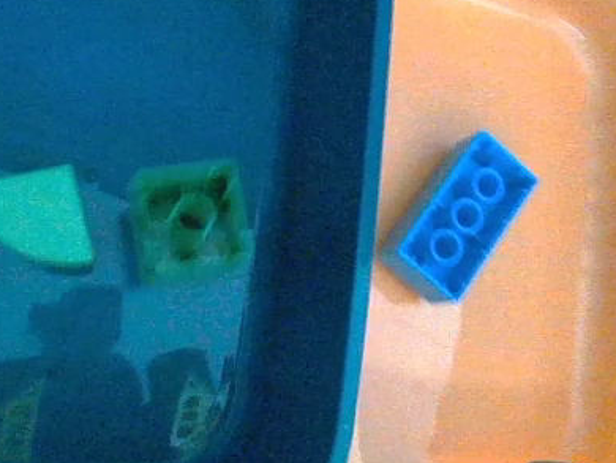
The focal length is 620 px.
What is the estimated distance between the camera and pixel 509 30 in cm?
29.9

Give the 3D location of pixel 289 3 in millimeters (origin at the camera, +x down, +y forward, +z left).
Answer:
(-90, 250, 8)

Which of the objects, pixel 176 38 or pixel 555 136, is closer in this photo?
pixel 176 38

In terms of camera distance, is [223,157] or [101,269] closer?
[101,269]

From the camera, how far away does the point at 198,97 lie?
0.23m

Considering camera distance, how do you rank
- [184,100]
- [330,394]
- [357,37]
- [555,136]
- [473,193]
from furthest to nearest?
[555,136] → [473,193] → [184,100] → [357,37] → [330,394]

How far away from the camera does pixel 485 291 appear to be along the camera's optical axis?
278 mm

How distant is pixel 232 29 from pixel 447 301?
136mm

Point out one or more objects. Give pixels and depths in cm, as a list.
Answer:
- dark teal tray (357, 204): 18.8 cm

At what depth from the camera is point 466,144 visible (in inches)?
10.17

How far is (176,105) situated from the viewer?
0.760 ft

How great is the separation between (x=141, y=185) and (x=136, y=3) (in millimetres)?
79

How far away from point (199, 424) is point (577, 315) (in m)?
0.18

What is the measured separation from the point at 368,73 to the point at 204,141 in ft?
0.23

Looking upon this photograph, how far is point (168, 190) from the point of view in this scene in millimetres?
200

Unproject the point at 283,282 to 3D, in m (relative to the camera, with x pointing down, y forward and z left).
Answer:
(0.019, 0.226, 0.009)

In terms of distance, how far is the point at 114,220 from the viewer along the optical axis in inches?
8.57

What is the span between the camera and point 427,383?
0.26m
